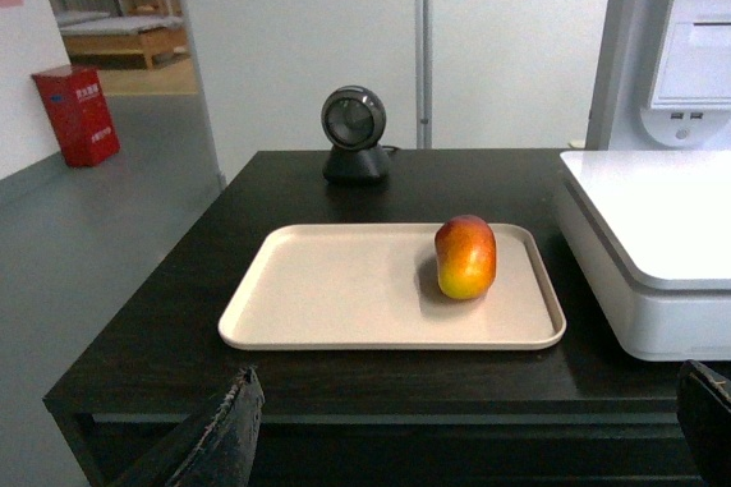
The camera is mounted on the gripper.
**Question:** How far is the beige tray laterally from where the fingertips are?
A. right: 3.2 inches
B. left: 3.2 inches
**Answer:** B

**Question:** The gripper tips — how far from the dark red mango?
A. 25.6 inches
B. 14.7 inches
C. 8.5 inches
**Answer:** B

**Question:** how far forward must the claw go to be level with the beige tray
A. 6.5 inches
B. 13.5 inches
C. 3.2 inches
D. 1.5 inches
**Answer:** B

